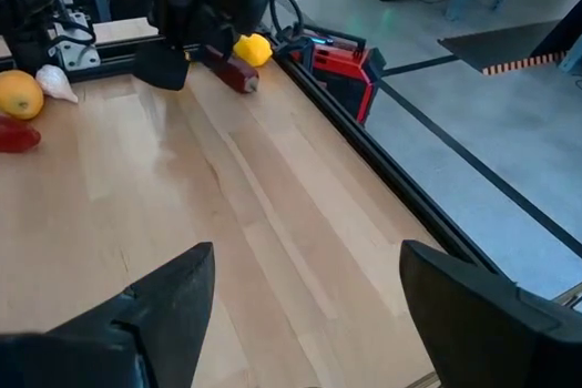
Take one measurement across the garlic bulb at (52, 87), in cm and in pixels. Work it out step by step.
Real span ≈ 3.6 cm
Edges: (44, 92), (68, 80)
Span in pixels = √((68 - 44)² + (92 - 80)²) = 27 px
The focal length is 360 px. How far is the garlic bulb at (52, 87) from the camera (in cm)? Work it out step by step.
Distance from the camera = focal length × real span / span in pixels = 360 × 3.6 / 27 = 48.0 cm
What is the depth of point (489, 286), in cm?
7.3
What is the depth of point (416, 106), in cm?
208.4
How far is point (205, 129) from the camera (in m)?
0.50
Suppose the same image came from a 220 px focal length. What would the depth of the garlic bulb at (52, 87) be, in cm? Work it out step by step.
Distance from the camera = focal length × real span / span in pixels = 220 × 3.6 / 27 = 29.3 cm
